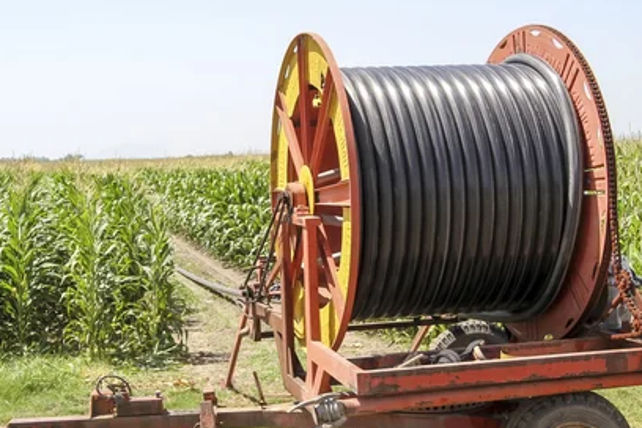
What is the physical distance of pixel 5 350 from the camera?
34.9 ft

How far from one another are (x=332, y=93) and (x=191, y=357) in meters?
5.28

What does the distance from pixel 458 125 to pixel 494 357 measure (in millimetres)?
1567

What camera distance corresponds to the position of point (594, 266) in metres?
6.45

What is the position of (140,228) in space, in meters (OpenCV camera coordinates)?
(-2.18, 0.18, 11.65)

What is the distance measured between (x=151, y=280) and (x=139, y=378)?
1.51m

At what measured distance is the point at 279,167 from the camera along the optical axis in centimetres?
808

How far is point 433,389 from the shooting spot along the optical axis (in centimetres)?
576

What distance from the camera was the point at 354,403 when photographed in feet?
18.8

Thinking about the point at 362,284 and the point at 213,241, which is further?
the point at 213,241

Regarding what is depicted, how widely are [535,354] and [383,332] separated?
531 cm

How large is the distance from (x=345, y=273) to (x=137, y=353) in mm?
5090

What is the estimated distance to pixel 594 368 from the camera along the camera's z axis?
594 centimetres

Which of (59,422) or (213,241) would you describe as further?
(213,241)

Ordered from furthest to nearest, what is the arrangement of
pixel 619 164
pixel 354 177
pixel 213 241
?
pixel 213 241 → pixel 619 164 → pixel 354 177

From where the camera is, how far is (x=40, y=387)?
9006 millimetres

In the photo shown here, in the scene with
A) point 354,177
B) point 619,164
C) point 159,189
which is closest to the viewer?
point 354,177

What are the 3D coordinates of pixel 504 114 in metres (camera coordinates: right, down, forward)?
(1.25, -0.68, 6.67)

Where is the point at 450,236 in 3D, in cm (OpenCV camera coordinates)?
(86, 15, 643)

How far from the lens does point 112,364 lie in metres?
10.3

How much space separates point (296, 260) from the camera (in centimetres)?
710

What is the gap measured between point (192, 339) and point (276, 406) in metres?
5.62

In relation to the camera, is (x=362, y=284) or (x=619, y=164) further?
(x=619, y=164)
